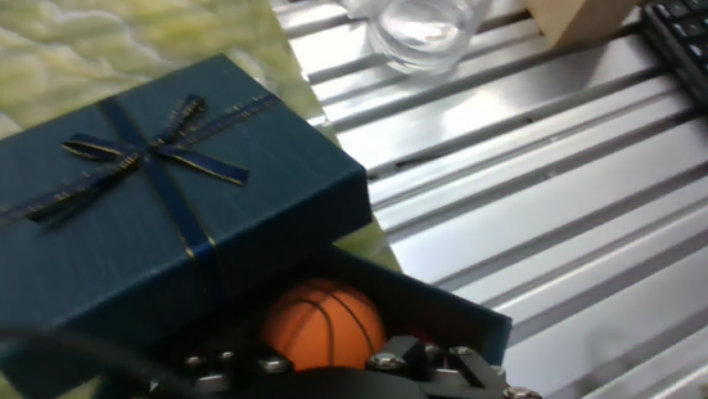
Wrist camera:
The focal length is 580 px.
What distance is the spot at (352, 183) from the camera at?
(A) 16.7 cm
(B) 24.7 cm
B

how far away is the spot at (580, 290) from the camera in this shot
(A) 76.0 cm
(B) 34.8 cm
B

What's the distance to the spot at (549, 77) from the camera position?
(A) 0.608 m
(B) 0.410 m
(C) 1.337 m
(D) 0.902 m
B

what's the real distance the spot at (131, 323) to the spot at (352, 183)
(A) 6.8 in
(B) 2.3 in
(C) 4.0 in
C

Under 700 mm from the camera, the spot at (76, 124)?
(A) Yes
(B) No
A

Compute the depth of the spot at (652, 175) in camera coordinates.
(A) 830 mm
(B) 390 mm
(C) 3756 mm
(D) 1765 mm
B

